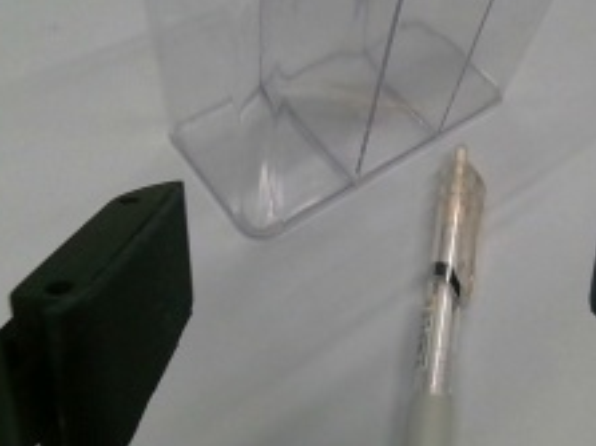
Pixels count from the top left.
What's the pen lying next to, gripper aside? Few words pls a clear plastic container
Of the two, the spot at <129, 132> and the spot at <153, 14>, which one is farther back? the spot at <129, 132>
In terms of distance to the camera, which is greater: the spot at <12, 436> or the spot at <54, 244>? the spot at <54, 244>
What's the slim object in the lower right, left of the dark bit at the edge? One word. pen
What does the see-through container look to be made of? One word plastic
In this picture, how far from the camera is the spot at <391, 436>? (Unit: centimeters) approx. 16.3 cm
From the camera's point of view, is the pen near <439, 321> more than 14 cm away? yep
